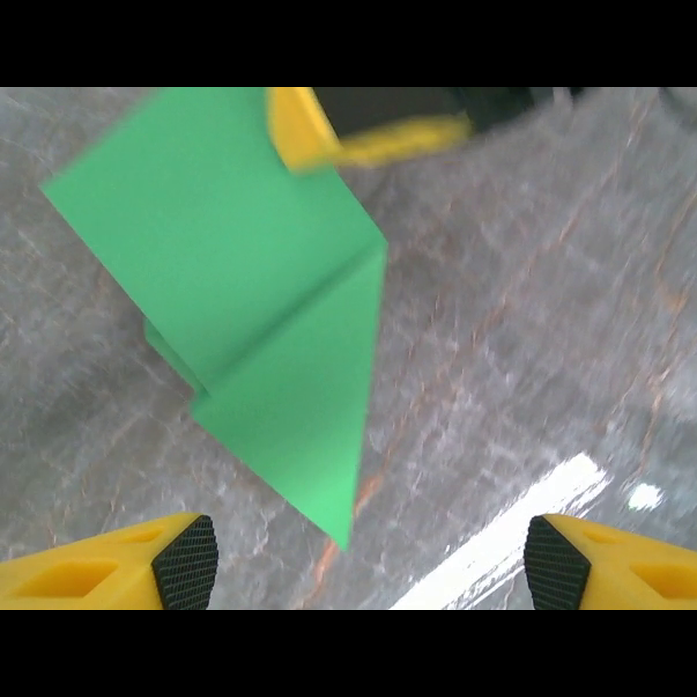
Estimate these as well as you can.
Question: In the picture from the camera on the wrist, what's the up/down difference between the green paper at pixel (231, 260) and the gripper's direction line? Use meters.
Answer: 0.035 m up.

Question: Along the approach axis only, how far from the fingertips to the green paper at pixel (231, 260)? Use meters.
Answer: About 0.094 m.

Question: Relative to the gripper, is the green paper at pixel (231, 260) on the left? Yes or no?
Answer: Yes.

